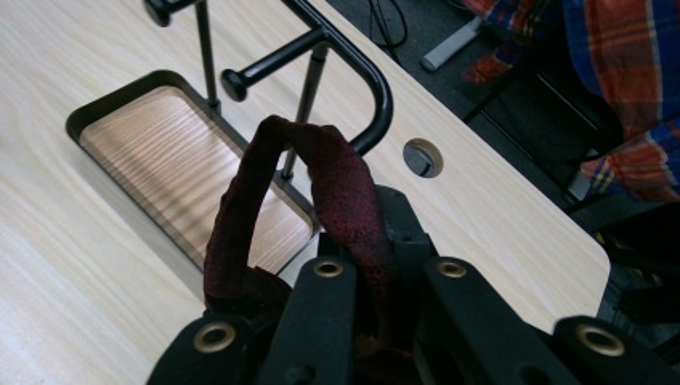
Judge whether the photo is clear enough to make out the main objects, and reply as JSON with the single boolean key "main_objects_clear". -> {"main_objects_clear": true}
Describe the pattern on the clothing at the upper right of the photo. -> Plaid in orange and blue
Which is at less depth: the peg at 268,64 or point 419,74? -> peg at 268,64
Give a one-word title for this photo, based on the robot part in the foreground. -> Gripper
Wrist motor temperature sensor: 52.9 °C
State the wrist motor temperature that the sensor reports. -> The wrist motor temperature is 52.9 °C.
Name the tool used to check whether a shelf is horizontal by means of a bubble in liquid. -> A spirit level
